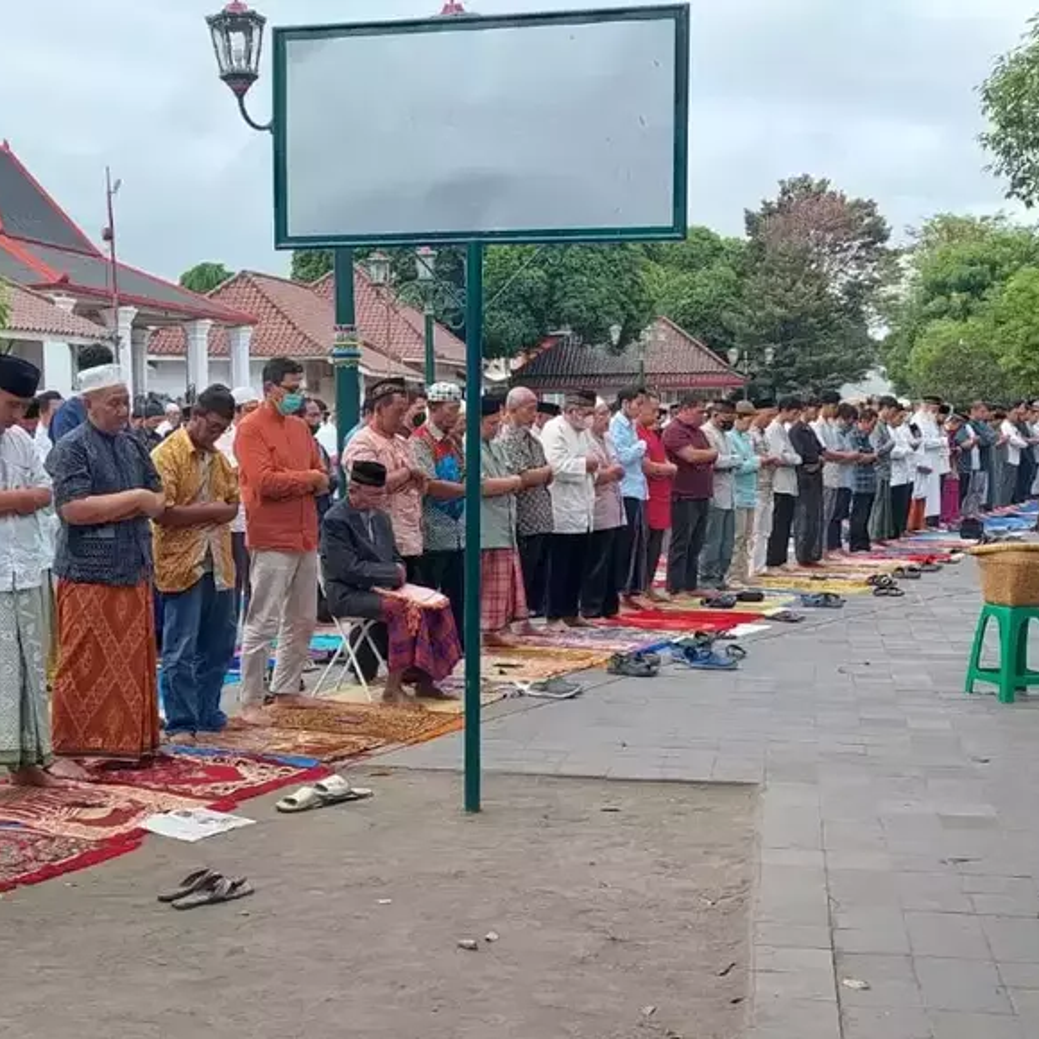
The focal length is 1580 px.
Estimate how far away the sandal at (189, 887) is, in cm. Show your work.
Edges: (157, 900), (218, 870)
Physical size ≈ 23.5 cm
Size in pixels = √((218 − 157)² + (900 − 870)²) = 68 px
Distance = focal length × physical size ÷ size in pixels = 1580 × 23.5 ÷ 68 = 546.0 cm
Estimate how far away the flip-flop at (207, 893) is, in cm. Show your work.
Edges: (170, 903), (250, 882)
Physical size ≈ 28.6 cm
Size in pixels = √((250 − 170)² + (903 − 882)²) = 83 px
Distance = focal length × physical size ÷ size in pixels = 1580 × 28.6 ÷ 83 = 544.4 cm
